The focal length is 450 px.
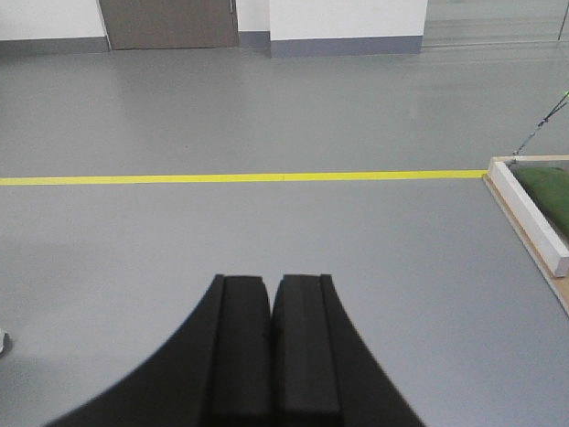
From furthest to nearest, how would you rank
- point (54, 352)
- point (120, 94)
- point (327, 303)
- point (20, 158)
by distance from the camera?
point (120, 94)
point (20, 158)
point (54, 352)
point (327, 303)

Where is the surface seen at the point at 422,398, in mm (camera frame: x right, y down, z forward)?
(303, 406, 1033)

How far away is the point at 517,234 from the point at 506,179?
0.672ft

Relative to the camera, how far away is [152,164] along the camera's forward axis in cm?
187.7

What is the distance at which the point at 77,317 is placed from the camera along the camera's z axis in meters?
1.244

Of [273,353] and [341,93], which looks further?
[341,93]

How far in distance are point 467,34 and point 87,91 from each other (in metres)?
2.362

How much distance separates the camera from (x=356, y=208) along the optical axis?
1.577m

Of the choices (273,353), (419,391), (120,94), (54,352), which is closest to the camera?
(273,353)

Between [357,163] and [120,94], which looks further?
[120,94]

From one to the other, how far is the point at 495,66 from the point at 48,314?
2.523 meters

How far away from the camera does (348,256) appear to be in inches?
54.84

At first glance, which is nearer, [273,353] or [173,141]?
[273,353]

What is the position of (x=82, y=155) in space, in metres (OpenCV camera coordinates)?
(-0.883, -0.253, 1.962)

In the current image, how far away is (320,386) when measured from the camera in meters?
0.095

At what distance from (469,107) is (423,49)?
2.837 feet

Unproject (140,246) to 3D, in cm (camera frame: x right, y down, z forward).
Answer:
(-46.5, 10.6, 146.2)

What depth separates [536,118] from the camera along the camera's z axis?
2054 mm

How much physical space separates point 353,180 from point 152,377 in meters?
1.660

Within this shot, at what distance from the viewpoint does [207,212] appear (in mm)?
1595

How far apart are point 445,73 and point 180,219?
5.819ft

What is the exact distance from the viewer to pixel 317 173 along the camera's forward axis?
1772 mm

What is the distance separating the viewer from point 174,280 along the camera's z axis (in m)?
1.340
